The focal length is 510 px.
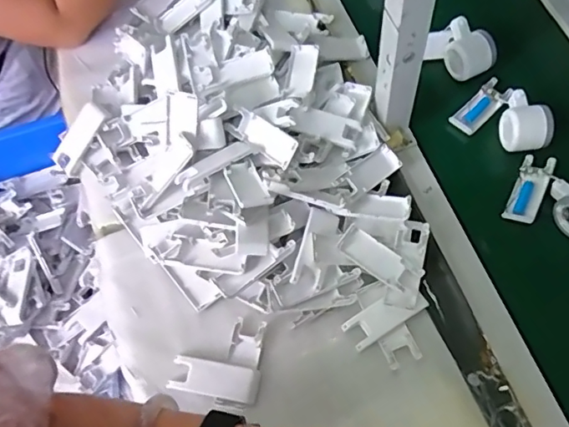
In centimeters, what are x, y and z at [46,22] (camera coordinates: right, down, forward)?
(-35.0, -28.0, 81.3)

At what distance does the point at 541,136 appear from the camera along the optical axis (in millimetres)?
676

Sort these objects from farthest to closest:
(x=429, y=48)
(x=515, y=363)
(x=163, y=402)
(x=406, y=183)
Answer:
(x=429, y=48) → (x=406, y=183) → (x=515, y=363) → (x=163, y=402)

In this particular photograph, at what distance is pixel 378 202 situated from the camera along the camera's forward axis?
65.3 centimetres

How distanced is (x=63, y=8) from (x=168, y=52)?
0.648 ft

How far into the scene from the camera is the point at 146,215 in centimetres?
65.3

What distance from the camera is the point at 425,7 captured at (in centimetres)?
55.4

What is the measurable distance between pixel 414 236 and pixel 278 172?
7.38 inches

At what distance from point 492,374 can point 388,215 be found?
228 mm

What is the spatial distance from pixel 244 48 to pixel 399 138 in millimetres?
248

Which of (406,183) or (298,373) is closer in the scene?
(298,373)

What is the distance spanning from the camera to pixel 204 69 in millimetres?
709

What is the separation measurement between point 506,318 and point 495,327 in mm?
20

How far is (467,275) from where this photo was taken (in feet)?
2.111

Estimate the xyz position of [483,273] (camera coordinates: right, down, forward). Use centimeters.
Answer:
(25.8, 7.8, 64.3)

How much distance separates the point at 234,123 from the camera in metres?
0.693

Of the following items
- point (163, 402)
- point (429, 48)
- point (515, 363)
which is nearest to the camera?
point (163, 402)

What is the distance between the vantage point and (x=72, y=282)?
0.816 m

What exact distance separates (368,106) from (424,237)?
204 mm

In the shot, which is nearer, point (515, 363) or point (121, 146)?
point (515, 363)

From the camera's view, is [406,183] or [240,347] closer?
[240,347]

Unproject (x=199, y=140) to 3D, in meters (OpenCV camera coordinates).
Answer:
(-0.106, -0.091, 0.669)

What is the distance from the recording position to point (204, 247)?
62.6cm
